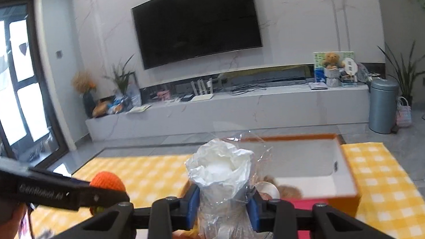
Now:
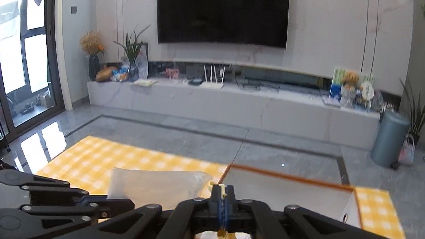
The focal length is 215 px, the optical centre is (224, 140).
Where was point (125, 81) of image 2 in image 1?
[120, 111]
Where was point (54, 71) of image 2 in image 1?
[51, 115]
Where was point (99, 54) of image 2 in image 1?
[92, 91]
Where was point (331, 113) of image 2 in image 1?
[320, 95]
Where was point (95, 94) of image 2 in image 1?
[95, 130]
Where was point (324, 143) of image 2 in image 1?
[321, 126]
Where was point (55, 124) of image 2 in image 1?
[62, 165]
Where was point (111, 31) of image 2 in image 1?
[98, 67]
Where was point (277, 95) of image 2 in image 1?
[266, 91]
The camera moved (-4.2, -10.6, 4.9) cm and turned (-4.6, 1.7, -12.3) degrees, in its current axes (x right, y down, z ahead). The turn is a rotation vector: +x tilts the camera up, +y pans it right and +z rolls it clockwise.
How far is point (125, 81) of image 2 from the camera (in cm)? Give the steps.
Match in image 1: (120, 111)
Lens distortion: too large to triangulate
Depth ≈ 210.2 cm
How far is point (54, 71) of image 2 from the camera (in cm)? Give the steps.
Match in image 1: (51, 115)
Lens distortion: too large to triangulate
Depth ≈ 198.6 cm
